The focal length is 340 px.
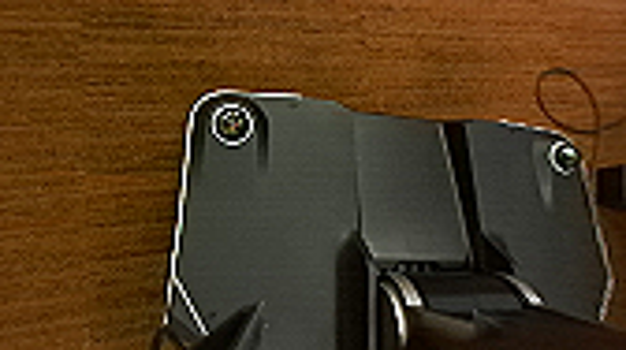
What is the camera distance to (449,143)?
1.861ft

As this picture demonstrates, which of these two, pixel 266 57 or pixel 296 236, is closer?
pixel 296 236

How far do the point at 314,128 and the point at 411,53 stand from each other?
36.4 centimetres

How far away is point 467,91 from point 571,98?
0.32 meters

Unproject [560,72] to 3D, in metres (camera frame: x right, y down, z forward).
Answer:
(0.625, -0.259, 0.851)

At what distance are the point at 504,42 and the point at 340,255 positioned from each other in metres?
0.81

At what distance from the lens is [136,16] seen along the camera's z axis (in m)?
0.61

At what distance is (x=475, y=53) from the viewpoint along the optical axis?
0.88 m

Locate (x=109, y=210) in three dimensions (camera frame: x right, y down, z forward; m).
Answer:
(-0.306, 0.053, 0.510)

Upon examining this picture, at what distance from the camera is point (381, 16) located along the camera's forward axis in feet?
2.71

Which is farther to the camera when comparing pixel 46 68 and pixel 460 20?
pixel 460 20

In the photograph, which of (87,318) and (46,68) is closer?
(87,318)

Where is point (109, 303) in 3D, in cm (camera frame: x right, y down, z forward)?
(-26.9, 17.1, 44.8)

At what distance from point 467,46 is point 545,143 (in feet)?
1.28

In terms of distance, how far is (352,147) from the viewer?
0.48 meters

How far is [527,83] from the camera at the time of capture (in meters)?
0.81

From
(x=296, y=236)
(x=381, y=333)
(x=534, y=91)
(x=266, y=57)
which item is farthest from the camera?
(x=534, y=91)

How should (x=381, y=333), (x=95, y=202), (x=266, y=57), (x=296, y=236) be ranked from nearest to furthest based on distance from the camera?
1. (x=381, y=333)
2. (x=296, y=236)
3. (x=95, y=202)
4. (x=266, y=57)

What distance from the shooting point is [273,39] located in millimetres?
682

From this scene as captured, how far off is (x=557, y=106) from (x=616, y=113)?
16.9cm

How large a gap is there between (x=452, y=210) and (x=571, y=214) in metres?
0.21

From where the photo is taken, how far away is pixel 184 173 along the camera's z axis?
42.9cm

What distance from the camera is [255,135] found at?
45.4cm
